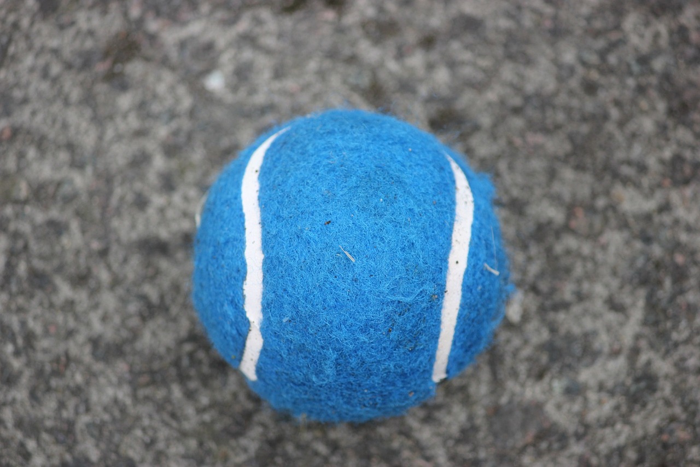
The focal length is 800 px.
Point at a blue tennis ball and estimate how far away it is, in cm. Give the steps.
Pixel: (350, 264)
Opposite edges: (193, 284), (501, 247)
Size in the image = sqrt((501 - 193)**2 + (284 - 247)**2) = 310 px
Physical size ~ 6.5 cm
Distance = focal length * physical size / size in the image = 800 * 6.5 / 310 = 16.8 cm
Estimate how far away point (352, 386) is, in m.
0.172
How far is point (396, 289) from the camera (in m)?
0.160
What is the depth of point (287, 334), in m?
0.164
